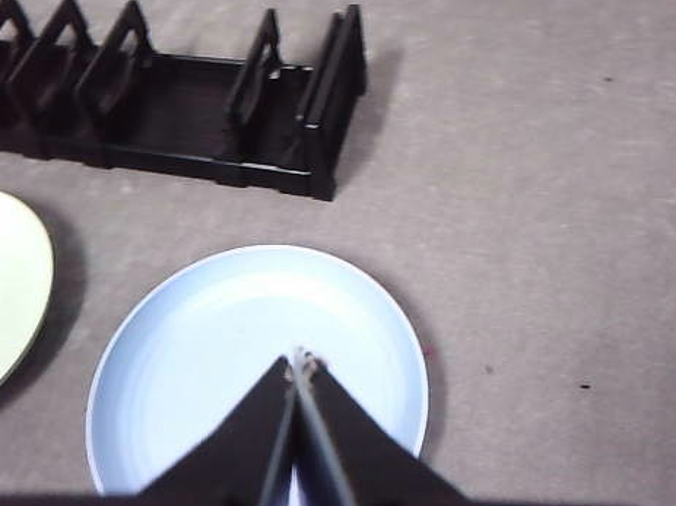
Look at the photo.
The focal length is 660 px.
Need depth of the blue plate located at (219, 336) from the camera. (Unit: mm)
430 mm
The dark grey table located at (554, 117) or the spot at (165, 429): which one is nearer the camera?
the spot at (165, 429)
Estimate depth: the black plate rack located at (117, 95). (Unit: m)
0.521 m
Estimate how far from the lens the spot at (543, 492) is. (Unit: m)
0.362 m
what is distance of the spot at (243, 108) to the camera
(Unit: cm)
51.1 cm
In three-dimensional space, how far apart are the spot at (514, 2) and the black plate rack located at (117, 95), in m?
0.337 m
